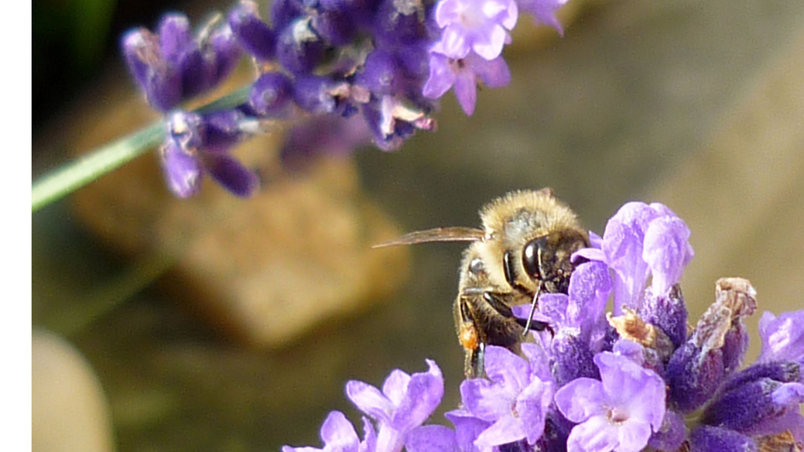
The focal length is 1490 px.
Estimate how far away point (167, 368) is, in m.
0.209
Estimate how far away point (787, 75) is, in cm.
21.4
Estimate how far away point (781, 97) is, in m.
0.212
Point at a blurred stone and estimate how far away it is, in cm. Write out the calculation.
Location: (245, 239)
Edges: (74, 151), (396, 285)
Apparent size = sqrt((396 - 74)^2 + (285 - 151)^2) = 349 px
Physical size: about 5.0 cm
Distance from the camera = focal length * physical size / apparent size = 1490 * 5.0 / 349 = 21.3 cm
